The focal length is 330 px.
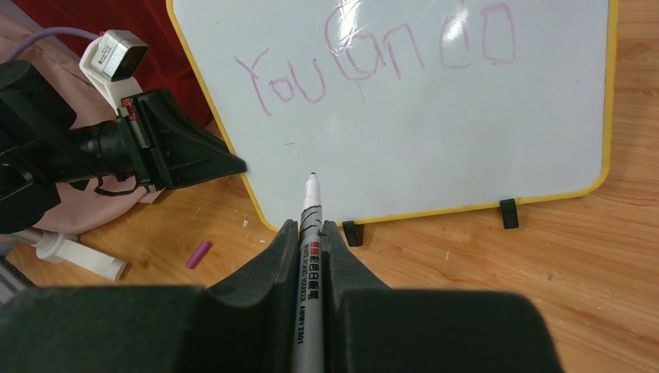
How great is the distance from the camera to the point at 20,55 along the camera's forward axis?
0.39 m

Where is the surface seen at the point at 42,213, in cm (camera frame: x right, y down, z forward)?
(-29.0, 2.9, 33.6)

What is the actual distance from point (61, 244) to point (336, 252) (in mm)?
625

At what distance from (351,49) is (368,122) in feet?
0.22

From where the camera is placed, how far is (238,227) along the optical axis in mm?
459

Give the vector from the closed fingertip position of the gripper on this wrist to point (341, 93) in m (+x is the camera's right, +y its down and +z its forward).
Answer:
(0.020, -0.105, 0.163)

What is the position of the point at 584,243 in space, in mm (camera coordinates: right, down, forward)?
(239, 54, 306)

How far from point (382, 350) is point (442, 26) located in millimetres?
290

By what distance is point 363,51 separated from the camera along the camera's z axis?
291 mm

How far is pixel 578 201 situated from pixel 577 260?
0.194 ft

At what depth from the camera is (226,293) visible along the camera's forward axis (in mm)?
69

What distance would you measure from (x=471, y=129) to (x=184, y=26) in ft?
0.91

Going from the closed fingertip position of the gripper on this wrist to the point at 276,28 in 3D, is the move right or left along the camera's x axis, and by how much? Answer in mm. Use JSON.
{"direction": "left", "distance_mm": 39}

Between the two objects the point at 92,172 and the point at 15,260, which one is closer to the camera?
the point at 92,172

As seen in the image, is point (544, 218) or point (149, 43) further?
point (149, 43)

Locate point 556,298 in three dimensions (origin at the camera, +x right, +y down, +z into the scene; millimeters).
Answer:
(206, 101, 295)

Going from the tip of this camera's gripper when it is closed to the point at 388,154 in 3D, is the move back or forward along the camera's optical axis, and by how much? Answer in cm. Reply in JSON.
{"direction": "forward", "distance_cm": 17.8}

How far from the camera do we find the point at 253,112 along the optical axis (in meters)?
0.33

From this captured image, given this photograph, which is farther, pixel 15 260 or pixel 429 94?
pixel 15 260

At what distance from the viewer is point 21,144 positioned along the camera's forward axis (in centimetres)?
30.5

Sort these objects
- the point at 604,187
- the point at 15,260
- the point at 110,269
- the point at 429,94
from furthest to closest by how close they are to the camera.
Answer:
1. the point at 15,260
2. the point at 110,269
3. the point at 604,187
4. the point at 429,94

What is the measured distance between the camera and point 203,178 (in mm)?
363

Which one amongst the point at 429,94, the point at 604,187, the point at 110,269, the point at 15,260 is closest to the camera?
the point at 429,94

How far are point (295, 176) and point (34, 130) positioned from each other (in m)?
0.24

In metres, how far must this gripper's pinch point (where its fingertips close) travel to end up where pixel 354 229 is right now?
0.22

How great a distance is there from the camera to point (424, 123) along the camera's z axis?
0.30 meters

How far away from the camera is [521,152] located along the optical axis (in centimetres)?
29.5
